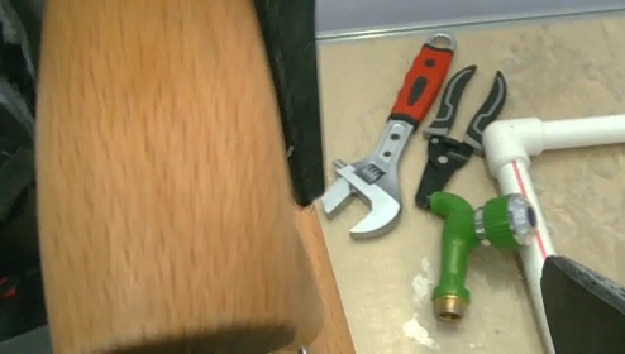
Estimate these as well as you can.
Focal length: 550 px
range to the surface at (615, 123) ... 44.0 cm
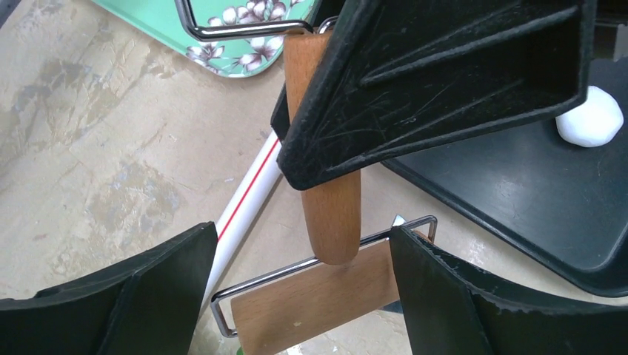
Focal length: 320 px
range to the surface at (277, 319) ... 13.7 cm
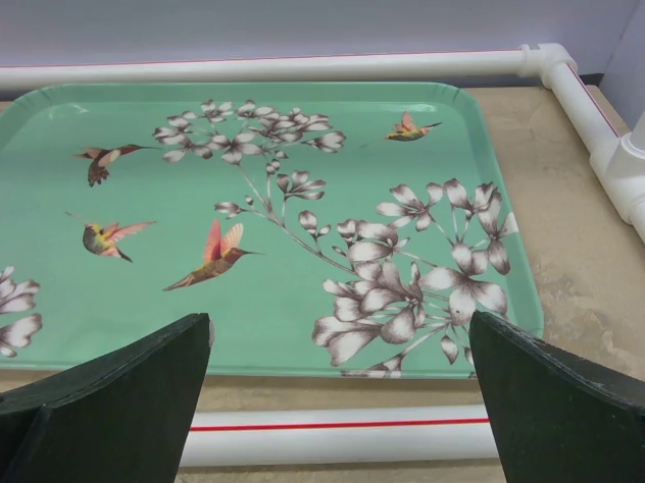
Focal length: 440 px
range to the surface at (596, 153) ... 34.8 cm
